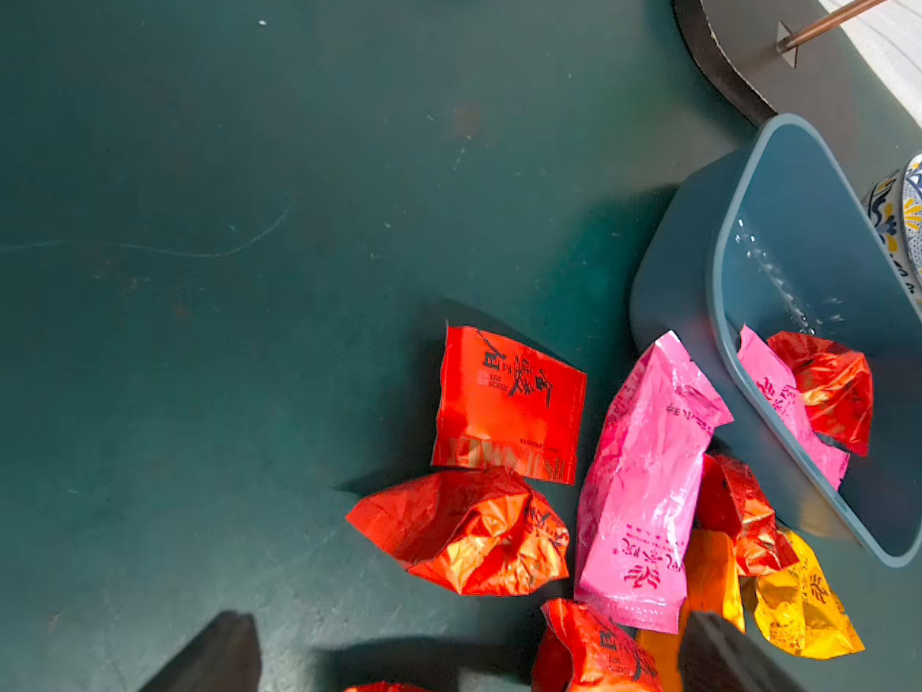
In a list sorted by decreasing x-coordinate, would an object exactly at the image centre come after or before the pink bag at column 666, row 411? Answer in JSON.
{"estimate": "after"}
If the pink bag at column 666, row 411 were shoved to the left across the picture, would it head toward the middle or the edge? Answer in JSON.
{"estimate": "the middle"}
